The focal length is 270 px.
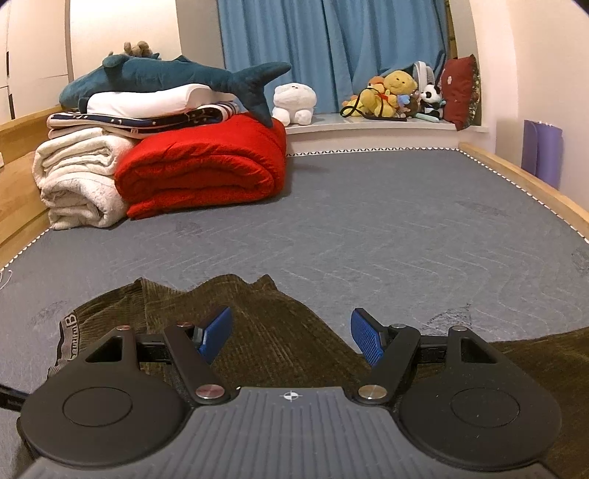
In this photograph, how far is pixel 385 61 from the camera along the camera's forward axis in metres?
1.515

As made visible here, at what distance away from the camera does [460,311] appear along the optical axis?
0.350 meters

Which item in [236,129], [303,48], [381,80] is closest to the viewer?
[236,129]

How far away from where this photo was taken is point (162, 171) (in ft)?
2.486

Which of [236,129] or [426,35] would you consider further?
[426,35]

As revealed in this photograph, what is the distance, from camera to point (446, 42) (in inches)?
51.59

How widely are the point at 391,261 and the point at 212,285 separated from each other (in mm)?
315

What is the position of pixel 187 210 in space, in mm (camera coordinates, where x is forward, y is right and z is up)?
(872, -354, 124)

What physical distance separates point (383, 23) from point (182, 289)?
2032 mm

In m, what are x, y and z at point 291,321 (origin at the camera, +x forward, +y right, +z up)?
(0.347, -0.002, -0.096)

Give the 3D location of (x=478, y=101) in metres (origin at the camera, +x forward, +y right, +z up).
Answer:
(0.969, 0.897, 0.704)

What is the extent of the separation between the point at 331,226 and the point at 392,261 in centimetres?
18.8

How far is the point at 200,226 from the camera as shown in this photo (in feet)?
2.426

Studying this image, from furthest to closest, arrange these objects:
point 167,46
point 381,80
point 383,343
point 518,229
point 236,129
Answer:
point 381,80, point 167,46, point 236,129, point 518,229, point 383,343

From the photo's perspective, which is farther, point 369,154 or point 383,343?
point 369,154

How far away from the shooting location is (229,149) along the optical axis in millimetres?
721

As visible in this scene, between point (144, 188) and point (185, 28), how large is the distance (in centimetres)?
95.9

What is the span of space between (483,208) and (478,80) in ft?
2.672

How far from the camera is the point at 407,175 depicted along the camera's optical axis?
88.0cm

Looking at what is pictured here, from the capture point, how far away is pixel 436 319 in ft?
1.143

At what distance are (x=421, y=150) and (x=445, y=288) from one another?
38.74 inches

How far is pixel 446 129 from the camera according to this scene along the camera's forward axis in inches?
43.10

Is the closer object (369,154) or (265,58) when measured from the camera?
(369,154)
